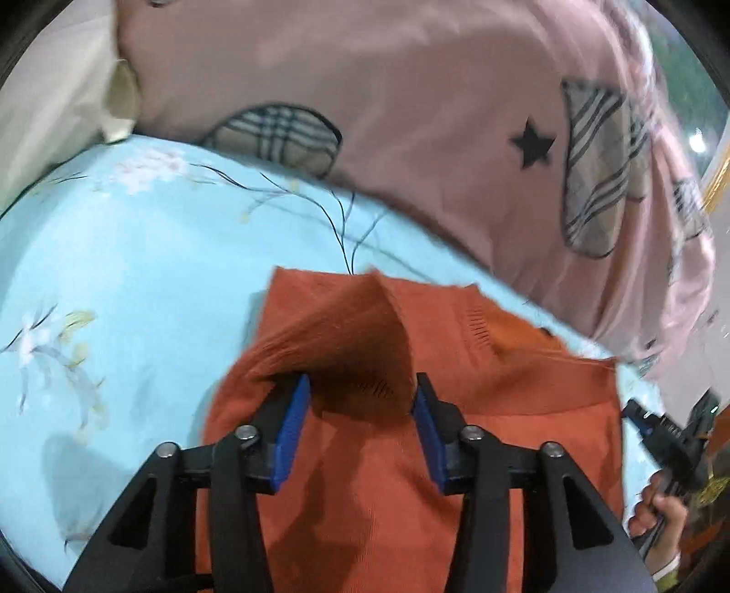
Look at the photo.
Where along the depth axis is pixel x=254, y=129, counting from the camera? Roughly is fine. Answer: 17 cm
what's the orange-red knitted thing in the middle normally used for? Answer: It's a garment, so it's for wearing.
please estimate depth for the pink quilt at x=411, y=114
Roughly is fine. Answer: 16 cm
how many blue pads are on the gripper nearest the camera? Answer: There are two blue pads.
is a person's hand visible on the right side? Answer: Yes, a hand is visible on the right.
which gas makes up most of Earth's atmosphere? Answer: Nitrogen
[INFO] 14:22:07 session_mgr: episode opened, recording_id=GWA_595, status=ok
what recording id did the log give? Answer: The recording id is GWA_595.
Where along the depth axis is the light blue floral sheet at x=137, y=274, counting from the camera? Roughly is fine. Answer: 12 cm
